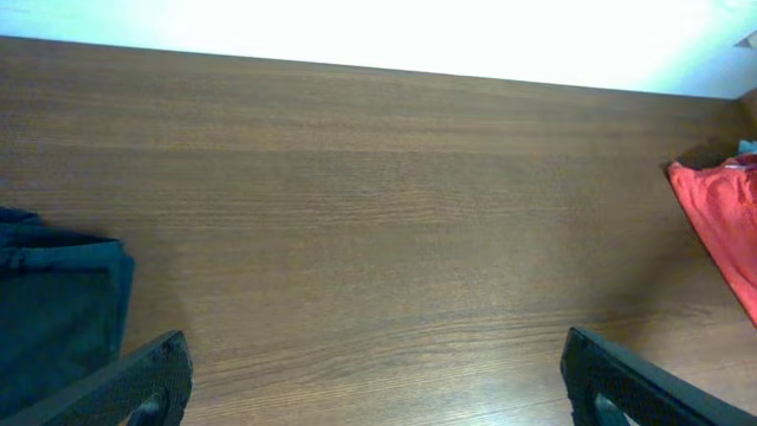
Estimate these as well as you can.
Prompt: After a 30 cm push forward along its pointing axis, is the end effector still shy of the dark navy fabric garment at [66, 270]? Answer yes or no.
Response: No.

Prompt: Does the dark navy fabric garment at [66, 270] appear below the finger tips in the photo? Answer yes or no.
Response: No.

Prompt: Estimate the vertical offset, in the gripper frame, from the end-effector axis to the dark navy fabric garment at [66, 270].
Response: Down by 11.5 cm.

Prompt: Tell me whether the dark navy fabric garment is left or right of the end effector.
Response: Left.

